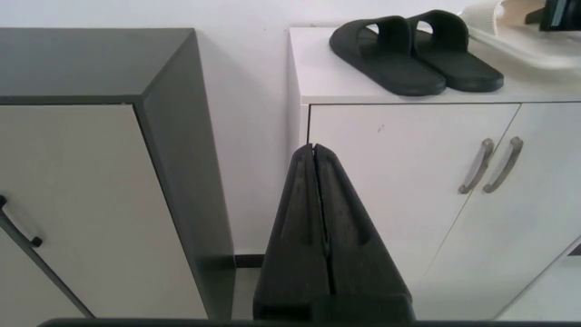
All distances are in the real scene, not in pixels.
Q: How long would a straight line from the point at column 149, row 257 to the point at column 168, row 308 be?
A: Approximately 16.8 cm.
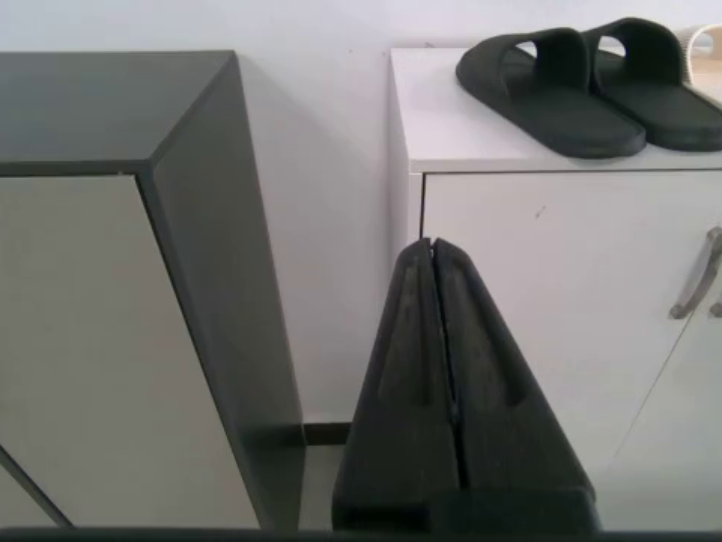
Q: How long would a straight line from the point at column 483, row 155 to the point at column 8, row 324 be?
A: Approximately 38.8 cm.
